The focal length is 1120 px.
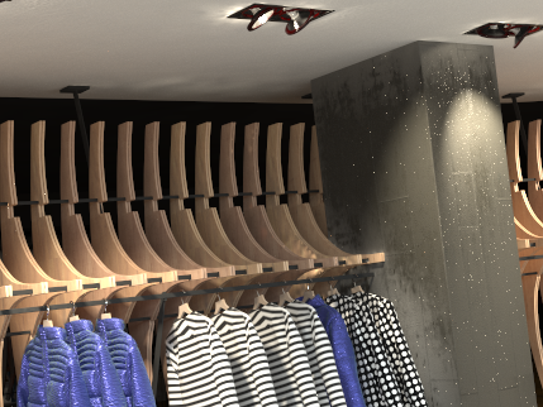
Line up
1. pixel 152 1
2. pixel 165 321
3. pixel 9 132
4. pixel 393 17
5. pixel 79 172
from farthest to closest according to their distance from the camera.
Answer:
pixel 79 172 > pixel 165 321 > pixel 9 132 > pixel 393 17 > pixel 152 1

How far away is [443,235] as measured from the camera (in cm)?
656

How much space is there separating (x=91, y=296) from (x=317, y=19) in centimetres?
207

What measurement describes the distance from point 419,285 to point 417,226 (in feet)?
1.16

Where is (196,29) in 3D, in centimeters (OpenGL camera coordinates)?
(-38, 90, -593)

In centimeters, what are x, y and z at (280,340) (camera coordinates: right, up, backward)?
(5, -78, -637)

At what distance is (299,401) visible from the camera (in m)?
6.29

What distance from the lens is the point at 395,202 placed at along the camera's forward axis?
689cm

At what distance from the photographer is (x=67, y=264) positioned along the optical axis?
252 inches

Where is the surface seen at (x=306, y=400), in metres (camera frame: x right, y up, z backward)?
(0.20, -1.08, -6.16)

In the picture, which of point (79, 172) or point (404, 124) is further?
point (79, 172)

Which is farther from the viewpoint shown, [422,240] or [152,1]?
[422,240]

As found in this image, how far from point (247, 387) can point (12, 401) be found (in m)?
7.86

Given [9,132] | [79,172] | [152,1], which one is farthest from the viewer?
[79,172]

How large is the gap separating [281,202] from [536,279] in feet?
23.6

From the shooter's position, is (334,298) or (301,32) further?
(334,298)

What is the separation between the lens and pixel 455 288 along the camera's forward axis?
258 inches

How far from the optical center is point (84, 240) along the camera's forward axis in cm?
663

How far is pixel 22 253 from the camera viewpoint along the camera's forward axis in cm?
643

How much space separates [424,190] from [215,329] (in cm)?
155

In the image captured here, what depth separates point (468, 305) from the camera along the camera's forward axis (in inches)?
260

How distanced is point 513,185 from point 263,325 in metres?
3.01

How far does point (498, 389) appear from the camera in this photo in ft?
21.8
